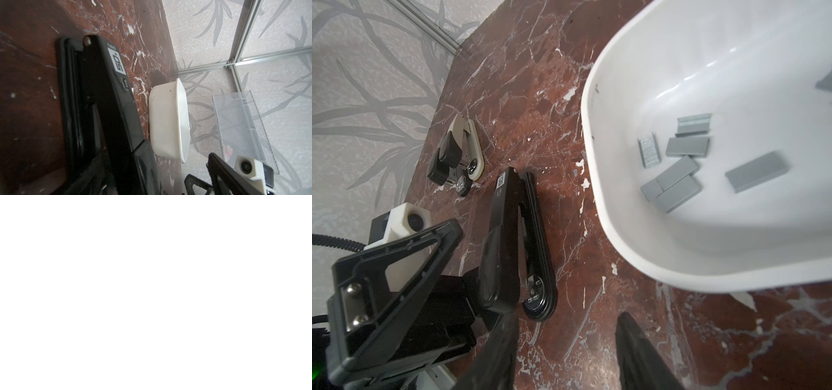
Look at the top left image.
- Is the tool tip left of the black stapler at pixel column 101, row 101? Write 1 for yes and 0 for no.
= 0
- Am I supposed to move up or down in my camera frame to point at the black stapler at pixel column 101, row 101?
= up
